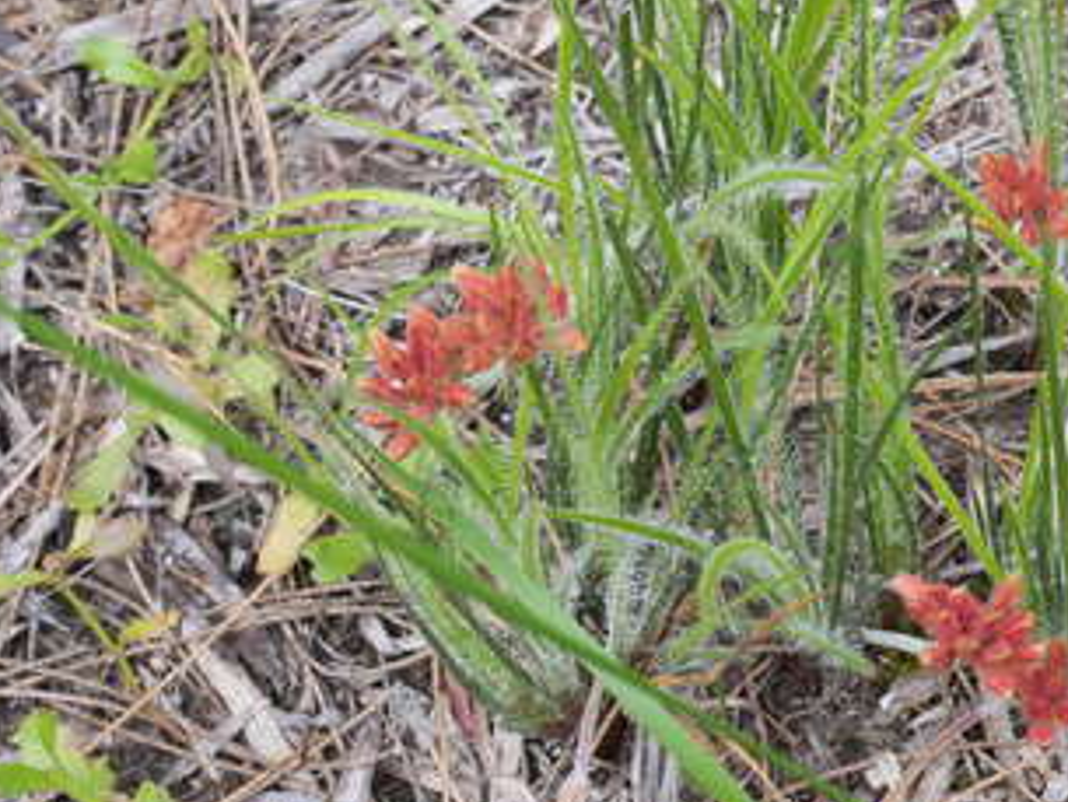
What does the orange flower cluster on stem at pixel (467,344) measure lengthwise, in cm?

around 4.5 centimetres

distance from camera to the orange flower cluster on stem at pixel (467,344), in cm?

around 47.2 centimetres

How far off is the orange flower head at pixel (996,649) from whoever took this picture, in cm?

around 49.4 centimetres

